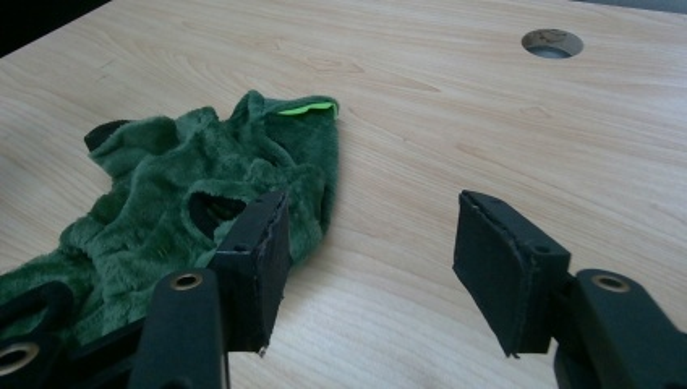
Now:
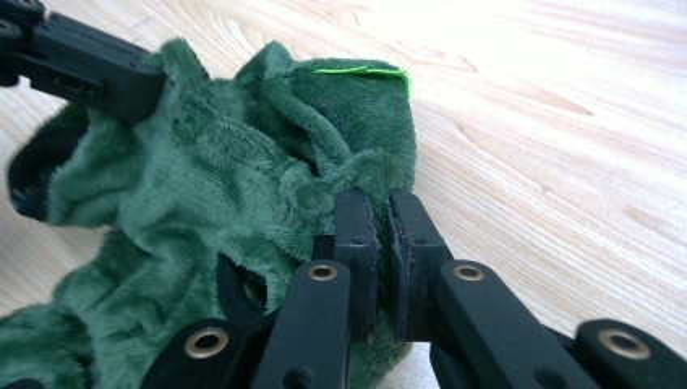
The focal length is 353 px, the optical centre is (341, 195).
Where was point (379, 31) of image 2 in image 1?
[294, 53]
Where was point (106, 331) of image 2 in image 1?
[101, 250]
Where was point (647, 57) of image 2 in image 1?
[477, 52]
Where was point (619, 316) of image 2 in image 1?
[446, 205]
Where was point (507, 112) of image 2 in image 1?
[383, 96]
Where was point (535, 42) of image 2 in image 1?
[405, 49]
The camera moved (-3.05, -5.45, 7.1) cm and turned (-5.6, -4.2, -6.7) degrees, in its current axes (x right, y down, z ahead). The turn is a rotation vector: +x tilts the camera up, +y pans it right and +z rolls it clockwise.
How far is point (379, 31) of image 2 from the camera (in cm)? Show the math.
Match in image 1: (294, 53)
Lens distortion: small
With the camera's turn undone = (294, 53) rotated by (5.6, 4.2, 6.7) degrees = (338, 9)
Disparity in x = 338 - 379 = -41 px
Pixels from centre = 338 - 341 = -3 px
Depth = (focal length · move right - pixels from centre · move ahead) / disparity = (353 · (-3.05) - (-3) · 7.1) / (-41) = (-1076.65 - (-21.3)) / (-41) = -1055.35 / (-41) = 25.7 cm
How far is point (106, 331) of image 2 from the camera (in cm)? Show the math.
Match in image 1: (101, 250)
Lens distortion: small
With the camera's turn undone = (101, 250) rotated by (5.6, 4.2, 6.7) degrees = (136, 188)
Disparity in y = 188 - 331 = -143 px
Pixels from centre = 188 - 195 = -7 px
Depth = (focal length · move down - pixels from centre · move ahead) / disparity = (353 · (-5.45) - (-7) · 7.1) / (-143) = (-1923.85 - (-49.7)) / (-143) = -1874.15 / (-143) = 13.1 cm
